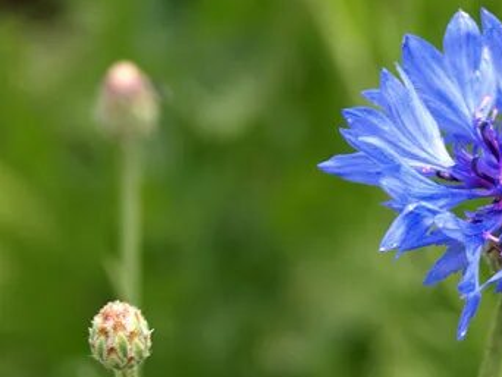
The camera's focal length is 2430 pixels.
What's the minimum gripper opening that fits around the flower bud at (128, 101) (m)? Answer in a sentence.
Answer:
It's about 0.009 m across.
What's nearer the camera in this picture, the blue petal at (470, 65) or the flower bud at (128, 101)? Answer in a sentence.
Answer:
The blue petal is in front.
